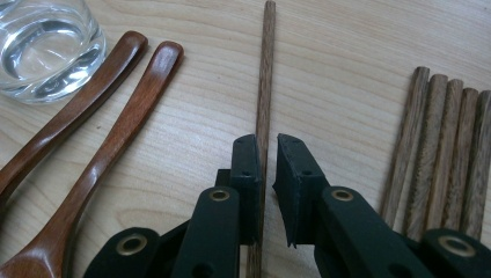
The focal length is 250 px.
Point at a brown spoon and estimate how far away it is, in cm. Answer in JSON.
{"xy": [125, 56], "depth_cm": 14.1}
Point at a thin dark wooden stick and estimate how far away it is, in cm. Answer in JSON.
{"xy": [415, 103], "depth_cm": 12.5}
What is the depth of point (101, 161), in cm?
11.5
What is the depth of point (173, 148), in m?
0.126
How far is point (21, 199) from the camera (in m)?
0.117
